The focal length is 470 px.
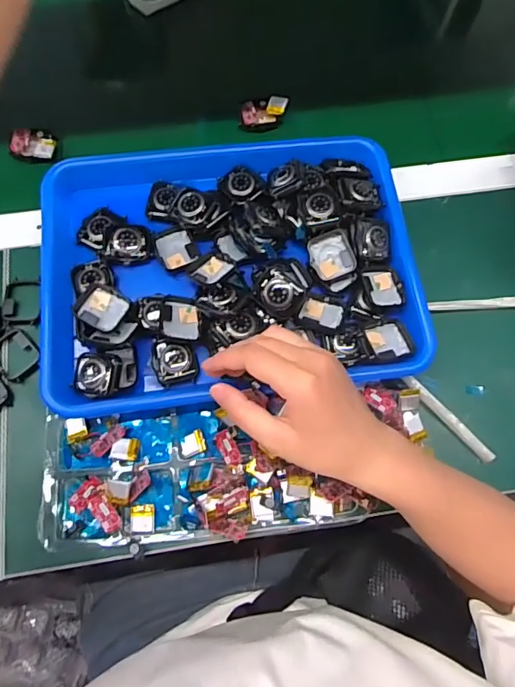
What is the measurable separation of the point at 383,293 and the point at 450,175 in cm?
16.4

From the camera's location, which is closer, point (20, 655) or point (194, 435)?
point (194, 435)

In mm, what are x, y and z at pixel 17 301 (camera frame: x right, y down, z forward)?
(-227, -40, 448)

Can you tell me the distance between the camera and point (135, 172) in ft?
1.591

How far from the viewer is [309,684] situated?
0.289 metres

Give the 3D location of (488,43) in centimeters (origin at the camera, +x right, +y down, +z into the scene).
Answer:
(74.2, -96.5, 152.6)

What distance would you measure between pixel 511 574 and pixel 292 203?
34.7 centimetres

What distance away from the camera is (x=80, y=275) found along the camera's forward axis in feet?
1.403

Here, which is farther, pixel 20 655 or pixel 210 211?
pixel 20 655

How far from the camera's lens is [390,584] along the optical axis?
1.499ft

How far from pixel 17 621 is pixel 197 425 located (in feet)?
2.306

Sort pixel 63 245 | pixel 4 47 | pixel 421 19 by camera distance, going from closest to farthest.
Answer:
pixel 4 47 → pixel 63 245 → pixel 421 19

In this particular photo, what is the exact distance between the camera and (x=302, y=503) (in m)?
0.386

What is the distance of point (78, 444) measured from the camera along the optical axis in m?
0.404

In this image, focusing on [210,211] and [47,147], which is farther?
[47,147]

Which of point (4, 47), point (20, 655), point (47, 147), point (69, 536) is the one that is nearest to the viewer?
point (4, 47)

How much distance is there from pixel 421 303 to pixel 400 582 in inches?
10.56

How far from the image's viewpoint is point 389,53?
169.0cm

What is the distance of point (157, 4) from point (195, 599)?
0.695 meters

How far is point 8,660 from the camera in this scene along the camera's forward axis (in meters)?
0.817

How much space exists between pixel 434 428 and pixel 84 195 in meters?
0.391

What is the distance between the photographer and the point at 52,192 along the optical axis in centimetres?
43.6

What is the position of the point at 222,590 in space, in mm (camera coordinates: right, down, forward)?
(-40, 280, 536)
